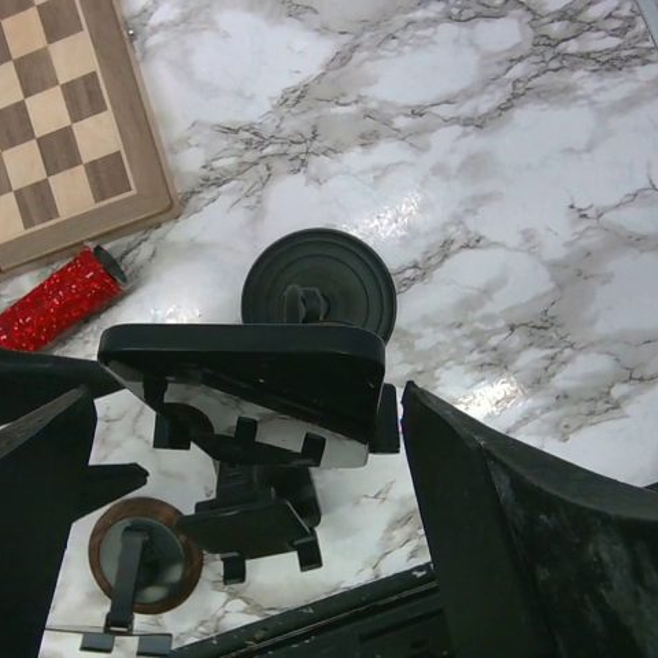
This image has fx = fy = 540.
Q1. If the red glitter tube and the phone exchange spots in this image, where does the red glitter tube sit relative to the phone, right or left?
A1. right

Q2. Suppose this photo were printed on window glass so it reads correctly from indoors. Seen from indoors, is the phone to the right or left of the red glitter tube?
A2. right

Q3. If pixel size alone were used to judge real size, would that method overestimate or underestimate the phone relative to the red glitter tube?
A3. overestimate

